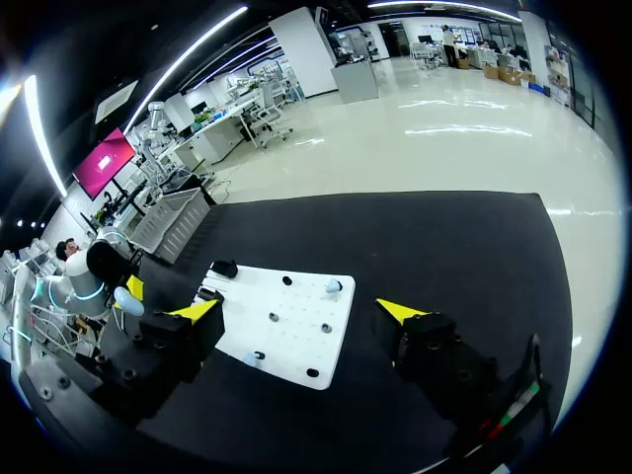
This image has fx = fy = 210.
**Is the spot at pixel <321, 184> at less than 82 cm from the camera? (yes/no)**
no

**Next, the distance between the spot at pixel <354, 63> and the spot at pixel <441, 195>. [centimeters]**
358.5 cm

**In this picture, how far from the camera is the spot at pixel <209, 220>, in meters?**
0.561 m

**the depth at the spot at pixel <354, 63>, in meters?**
2.577 m

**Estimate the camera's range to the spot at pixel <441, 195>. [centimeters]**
31.6 cm

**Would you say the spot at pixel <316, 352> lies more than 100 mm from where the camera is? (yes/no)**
yes

